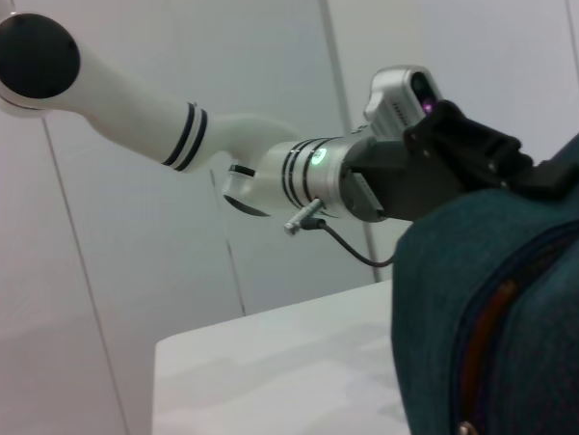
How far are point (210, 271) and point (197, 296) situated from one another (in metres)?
0.07

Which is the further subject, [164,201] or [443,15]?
[164,201]

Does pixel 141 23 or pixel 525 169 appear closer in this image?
pixel 525 169

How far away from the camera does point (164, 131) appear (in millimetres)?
458

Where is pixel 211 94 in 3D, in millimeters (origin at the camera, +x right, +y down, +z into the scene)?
(-194, -307, 1450)

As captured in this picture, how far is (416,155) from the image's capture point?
1.052 feet

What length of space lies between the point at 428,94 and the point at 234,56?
1120 millimetres

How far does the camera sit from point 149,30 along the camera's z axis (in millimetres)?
1404

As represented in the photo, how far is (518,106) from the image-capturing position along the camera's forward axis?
0.83m

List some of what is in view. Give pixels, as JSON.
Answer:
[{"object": "zipper slit", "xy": [482, 343]}]

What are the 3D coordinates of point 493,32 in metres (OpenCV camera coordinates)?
(0.295, -0.268, 0.848)

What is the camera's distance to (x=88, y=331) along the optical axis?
1.46 metres

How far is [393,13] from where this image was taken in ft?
3.73

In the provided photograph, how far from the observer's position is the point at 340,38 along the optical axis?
56.22 inches

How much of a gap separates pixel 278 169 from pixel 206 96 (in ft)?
3.46

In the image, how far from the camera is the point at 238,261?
1.51 m

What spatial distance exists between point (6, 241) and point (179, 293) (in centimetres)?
42.4

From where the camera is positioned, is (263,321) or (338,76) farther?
(338,76)
